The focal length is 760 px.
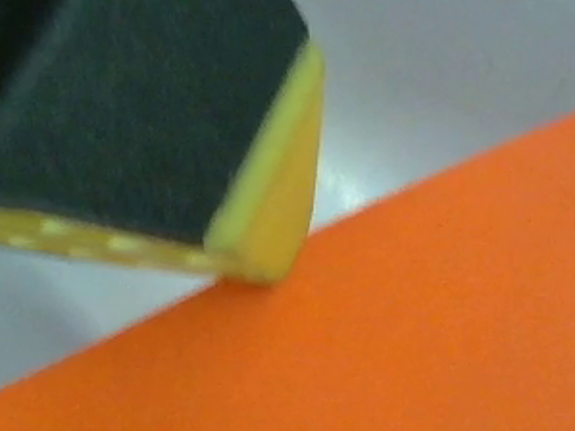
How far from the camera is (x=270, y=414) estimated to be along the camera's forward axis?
0.412 feet

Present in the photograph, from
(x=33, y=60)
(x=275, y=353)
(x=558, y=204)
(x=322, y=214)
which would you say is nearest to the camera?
(x=33, y=60)

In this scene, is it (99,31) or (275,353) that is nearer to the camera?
(99,31)

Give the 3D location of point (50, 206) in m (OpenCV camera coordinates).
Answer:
(-0.028, -0.001, 0.086)

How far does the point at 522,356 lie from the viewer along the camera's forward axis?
0.460 ft

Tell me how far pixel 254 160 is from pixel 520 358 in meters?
0.066

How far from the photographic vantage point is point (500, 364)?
0.139 meters

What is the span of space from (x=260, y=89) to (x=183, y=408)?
2.07 inches

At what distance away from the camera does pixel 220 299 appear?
4.97 inches

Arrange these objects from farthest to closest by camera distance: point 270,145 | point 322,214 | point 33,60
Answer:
point 322,214
point 270,145
point 33,60

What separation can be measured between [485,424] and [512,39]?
14.7cm

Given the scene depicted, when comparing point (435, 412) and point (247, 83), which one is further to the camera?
point (435, 412)

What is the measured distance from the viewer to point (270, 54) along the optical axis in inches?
4.22

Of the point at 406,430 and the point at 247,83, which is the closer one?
the point at 247,83

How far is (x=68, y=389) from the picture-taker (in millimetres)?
115

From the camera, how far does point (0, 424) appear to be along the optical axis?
4.35 inches

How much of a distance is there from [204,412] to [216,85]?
0.177 feet

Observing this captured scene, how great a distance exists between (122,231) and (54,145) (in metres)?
0.014

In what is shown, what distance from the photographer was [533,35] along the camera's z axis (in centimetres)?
24.9

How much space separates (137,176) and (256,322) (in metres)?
0.043

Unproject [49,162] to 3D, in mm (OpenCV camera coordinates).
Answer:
(-28, -6, 86)

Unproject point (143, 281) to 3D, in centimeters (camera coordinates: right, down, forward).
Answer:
(-3.8, 1.7, 19.5)

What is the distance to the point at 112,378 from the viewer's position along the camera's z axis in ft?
0.386
